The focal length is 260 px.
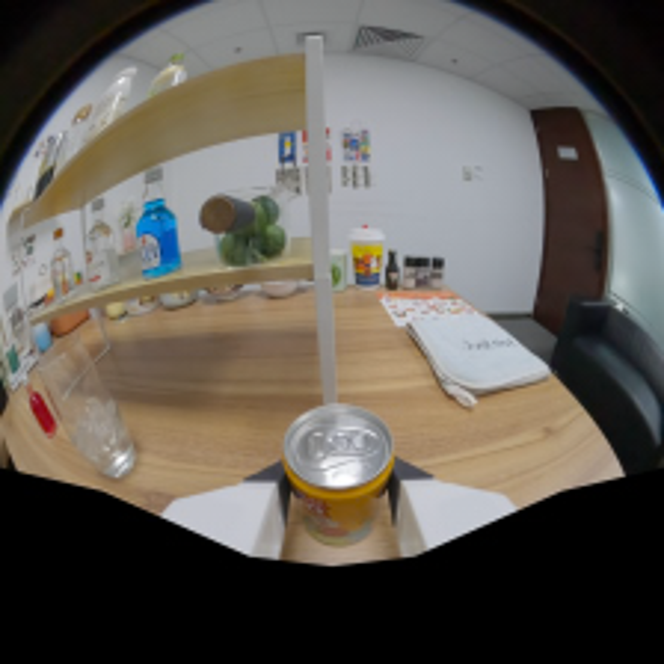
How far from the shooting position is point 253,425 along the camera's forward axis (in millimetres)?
247

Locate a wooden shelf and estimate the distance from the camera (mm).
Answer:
[179, 274], 176 mm

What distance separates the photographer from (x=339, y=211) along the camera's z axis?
180.0cm

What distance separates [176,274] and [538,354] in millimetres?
2360

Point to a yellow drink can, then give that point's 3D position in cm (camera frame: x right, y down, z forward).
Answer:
[339, 478], at (0.3, 6.2, 9.9)

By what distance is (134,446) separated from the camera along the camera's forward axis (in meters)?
0.198

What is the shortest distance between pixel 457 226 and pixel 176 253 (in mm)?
2231

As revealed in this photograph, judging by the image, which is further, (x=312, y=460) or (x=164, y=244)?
(x=164, y=244)

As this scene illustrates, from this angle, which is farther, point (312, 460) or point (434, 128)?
point (434, 128)

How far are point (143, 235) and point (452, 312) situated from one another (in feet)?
1.725

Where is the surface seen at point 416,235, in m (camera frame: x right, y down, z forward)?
(0.677, -0.790, 1.902)

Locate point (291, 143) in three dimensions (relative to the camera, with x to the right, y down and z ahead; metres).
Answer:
(-0.300, -1.421, 1.530)

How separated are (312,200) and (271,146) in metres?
1.971

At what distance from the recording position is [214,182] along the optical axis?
63.31 inches

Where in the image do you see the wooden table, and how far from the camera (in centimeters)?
(268, 372), 33.4 centimeters

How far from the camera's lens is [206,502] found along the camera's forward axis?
69 mm

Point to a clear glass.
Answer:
[93,419]

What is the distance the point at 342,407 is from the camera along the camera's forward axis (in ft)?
0.452

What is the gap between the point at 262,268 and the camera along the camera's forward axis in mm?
164

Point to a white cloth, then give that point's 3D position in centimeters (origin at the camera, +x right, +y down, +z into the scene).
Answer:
(472, 357), at (18.8, 3.1, 31.0)

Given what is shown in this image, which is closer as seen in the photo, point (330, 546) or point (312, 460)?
point (312, 460)

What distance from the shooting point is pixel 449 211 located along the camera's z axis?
5.948 ft
